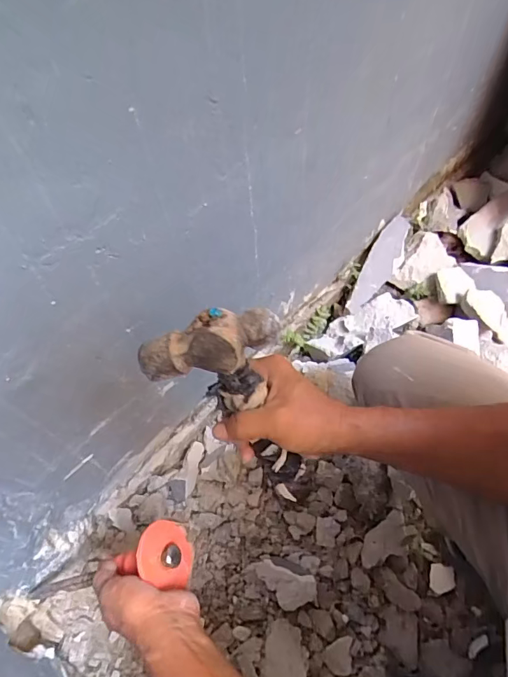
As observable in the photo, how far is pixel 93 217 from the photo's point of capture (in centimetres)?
35.8

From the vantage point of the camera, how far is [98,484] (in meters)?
0.651

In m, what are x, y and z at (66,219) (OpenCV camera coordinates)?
(-0.145, -0.092, 0.340)

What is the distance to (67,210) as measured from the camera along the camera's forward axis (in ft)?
1.102

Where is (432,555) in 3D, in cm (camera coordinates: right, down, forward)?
(29.5, 35.8, 72.6)

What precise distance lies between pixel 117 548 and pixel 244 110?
627 mm

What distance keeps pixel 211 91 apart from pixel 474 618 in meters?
0.798

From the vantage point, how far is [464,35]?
0.660 m

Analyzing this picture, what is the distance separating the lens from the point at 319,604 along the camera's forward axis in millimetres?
668

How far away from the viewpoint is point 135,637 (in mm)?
402

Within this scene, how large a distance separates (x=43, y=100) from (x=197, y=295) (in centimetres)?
29.0

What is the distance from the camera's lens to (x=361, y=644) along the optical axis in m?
0.659

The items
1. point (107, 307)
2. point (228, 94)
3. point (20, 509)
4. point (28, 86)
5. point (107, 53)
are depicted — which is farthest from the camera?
point (20, 509)

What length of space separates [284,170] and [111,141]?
0.269 metres

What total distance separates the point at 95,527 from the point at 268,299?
453mm

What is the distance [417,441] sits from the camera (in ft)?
1.302

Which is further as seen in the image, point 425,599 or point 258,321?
point 425,599

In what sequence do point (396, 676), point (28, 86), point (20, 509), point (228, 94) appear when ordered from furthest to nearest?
point (396, 676) > point (20, 509) > point (228, 94) > point (28, 86)

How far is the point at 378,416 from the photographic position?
15.81 inches

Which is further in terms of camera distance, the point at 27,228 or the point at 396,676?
the point at 396,676

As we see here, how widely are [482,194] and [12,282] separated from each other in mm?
1101

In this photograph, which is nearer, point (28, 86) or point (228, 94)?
point (28, 86)

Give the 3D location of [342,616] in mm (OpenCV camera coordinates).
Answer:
(132, 416, 657)
